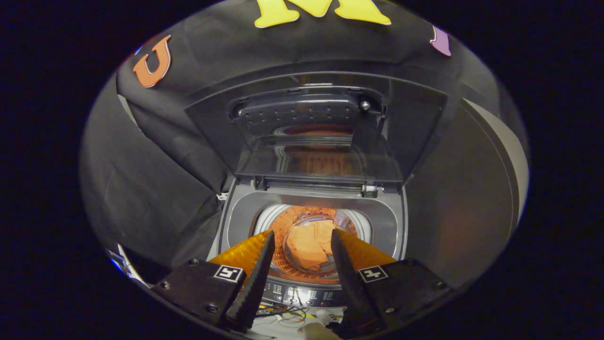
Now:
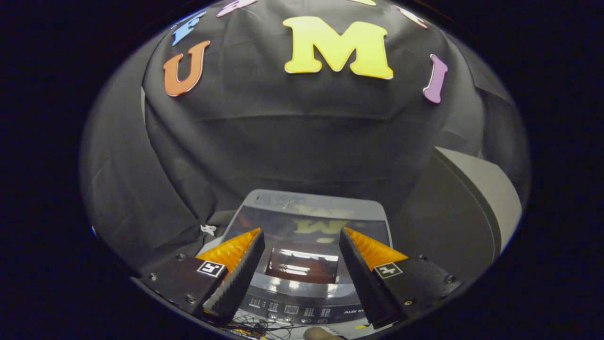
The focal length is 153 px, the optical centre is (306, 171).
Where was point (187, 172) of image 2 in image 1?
[189, 147]
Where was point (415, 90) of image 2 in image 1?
[422, 39]
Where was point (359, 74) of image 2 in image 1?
[348, 18]
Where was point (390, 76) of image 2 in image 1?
[388, 22]
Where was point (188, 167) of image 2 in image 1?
[189, 143]
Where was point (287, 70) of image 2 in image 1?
[258, 26]
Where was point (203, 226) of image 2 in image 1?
[219, 195]
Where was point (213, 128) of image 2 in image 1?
[199, 99]
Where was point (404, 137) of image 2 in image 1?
[416, 83]
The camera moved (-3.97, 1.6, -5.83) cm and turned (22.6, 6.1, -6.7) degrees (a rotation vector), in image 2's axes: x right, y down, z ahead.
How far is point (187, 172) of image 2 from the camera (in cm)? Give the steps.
Same point in image 1: (189, 147)
Lens distortion: too large to triangulate
Depth: about 67.9 cm
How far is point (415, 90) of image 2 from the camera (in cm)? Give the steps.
Same point in image 1: (422, 39)
Lens distortion: too large to triangulate
Depth: about 38.4 cm
